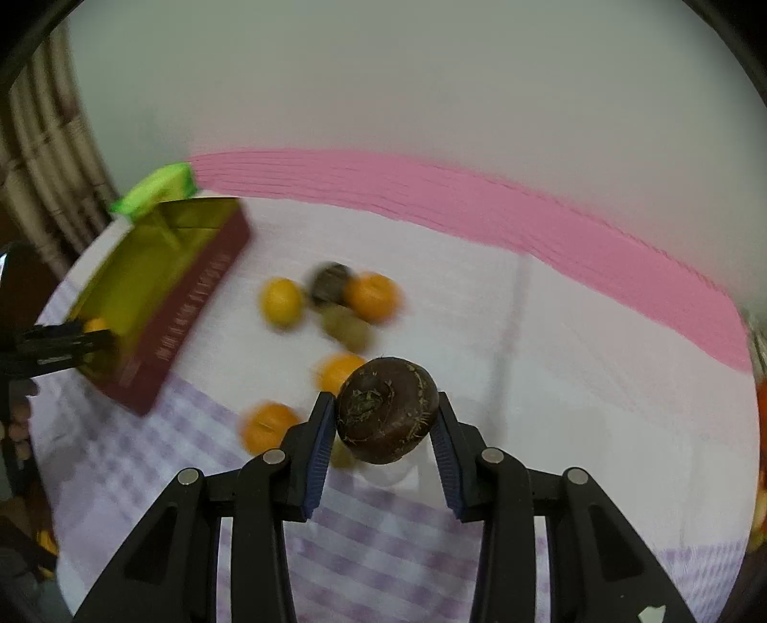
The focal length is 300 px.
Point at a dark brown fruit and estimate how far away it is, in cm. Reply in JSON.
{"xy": [387, 403], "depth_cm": 10.0}
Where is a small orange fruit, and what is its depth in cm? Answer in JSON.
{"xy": [374, 297], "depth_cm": 21.5}
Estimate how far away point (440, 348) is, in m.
0.22
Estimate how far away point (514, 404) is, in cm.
19.2
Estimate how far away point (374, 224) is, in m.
0.31
